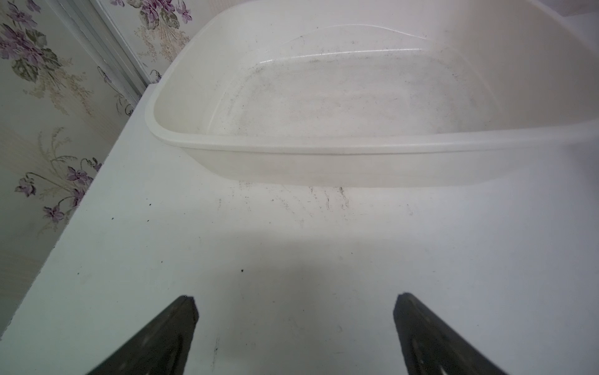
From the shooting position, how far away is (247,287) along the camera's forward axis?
0.167 metres

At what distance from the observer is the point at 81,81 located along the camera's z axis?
1.031 feet

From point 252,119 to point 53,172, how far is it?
0.871 feet

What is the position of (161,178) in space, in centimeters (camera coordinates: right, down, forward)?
(-15.8, -0.7, 24.5)

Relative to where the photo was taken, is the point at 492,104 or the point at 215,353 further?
the point at 492,104

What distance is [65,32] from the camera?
298 mm

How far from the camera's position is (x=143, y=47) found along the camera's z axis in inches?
14.05

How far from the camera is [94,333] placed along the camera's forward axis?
6.49 inches

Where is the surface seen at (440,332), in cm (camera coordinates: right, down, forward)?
(4.7, 4.5, 6.9)

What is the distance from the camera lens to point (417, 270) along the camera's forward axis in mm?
155

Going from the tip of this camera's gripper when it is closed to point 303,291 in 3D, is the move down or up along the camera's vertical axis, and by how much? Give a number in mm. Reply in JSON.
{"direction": "down", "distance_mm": 25}

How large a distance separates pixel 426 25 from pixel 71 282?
0.477 meters

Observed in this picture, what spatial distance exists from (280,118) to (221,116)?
8.6 centimetres

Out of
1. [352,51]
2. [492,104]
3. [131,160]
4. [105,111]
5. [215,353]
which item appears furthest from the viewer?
[105,111]

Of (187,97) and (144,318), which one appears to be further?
(187,97)

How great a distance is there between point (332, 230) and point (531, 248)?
14.2 cm

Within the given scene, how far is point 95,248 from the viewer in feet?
0.679

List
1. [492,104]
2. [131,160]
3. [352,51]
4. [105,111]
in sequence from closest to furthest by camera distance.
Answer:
[492,104] → [131,160] → [352,51] → [105,111]

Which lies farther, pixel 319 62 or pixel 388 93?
pixel 319 62

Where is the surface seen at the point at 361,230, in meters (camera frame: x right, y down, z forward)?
(0.055, 0.036, 0.177)

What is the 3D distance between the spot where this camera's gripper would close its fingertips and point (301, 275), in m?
0.072

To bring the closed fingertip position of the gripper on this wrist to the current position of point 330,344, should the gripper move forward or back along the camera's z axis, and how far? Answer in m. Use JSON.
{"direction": "forward", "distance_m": 0.045}

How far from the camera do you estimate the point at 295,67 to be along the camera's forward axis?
32.6 centimetres

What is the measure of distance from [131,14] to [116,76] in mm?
100

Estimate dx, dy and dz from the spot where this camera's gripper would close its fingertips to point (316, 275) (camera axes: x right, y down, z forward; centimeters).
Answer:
(1.6, 1.5, 6.9)

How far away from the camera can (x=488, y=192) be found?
0.583 feet

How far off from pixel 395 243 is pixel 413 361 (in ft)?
0.308
